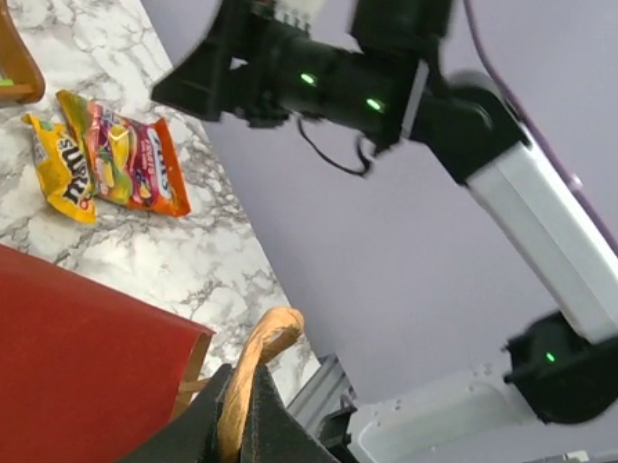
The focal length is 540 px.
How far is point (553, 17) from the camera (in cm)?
66.7
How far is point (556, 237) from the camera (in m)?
0.407
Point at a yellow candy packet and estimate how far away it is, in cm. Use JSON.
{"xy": [60, 161], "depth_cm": 55.0}
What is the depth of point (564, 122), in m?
0.698
